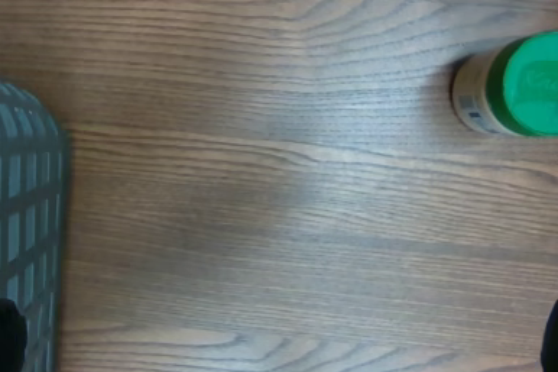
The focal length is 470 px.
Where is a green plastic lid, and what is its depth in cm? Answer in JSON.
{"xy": [547, 78], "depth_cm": 29.3}
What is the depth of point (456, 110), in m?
0.374
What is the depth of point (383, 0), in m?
0.372
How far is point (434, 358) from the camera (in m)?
0.395
